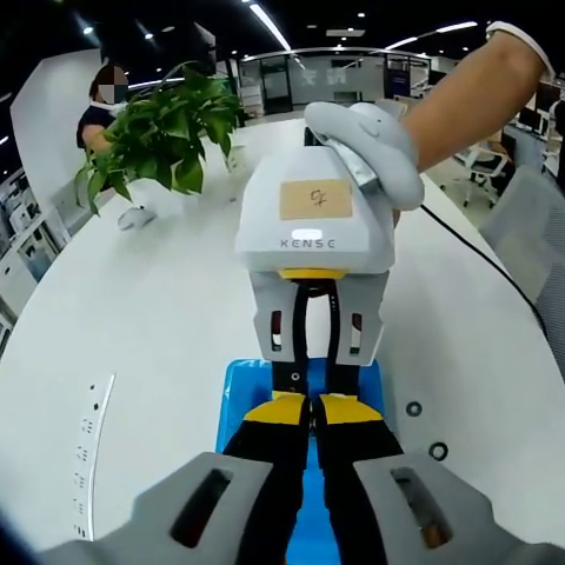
1. The tan label is where the potted plant needs to go. Does it have to move closer to the camera or farther from the camera?
closer
2. Horizontal direction for moving the potted plant to the tan label? (left/right)
right
